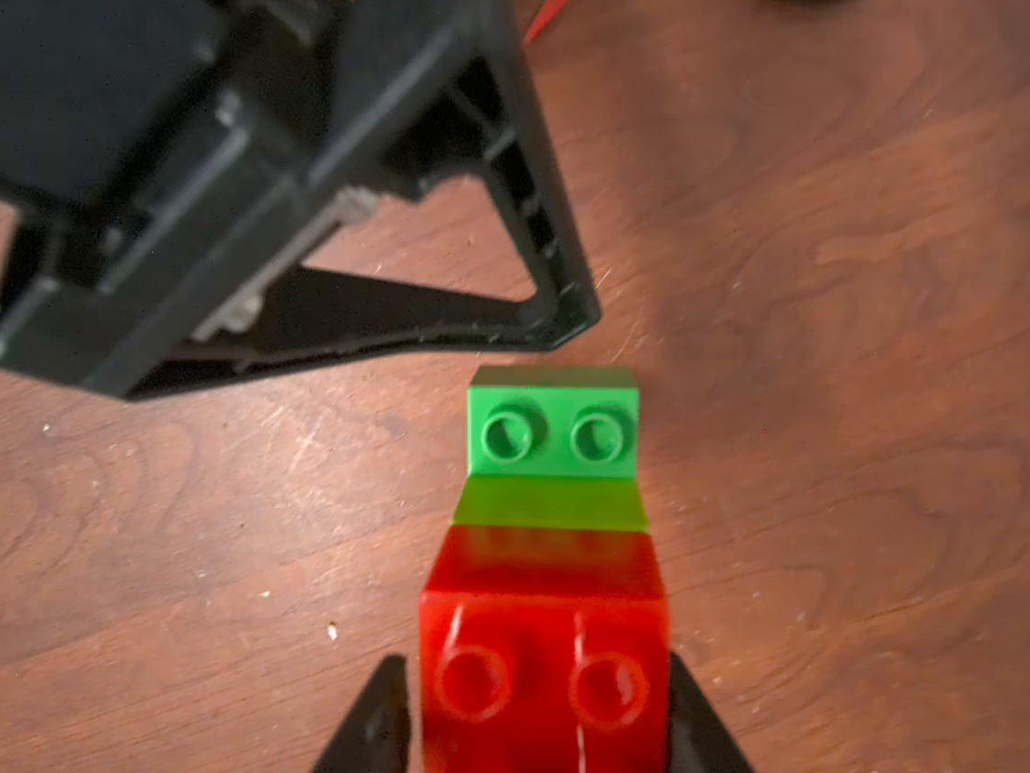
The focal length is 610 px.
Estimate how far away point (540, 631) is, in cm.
7.7
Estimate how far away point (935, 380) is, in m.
0.206
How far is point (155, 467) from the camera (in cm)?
21.9
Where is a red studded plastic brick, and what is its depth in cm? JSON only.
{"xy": [541, 615], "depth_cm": 7.6}
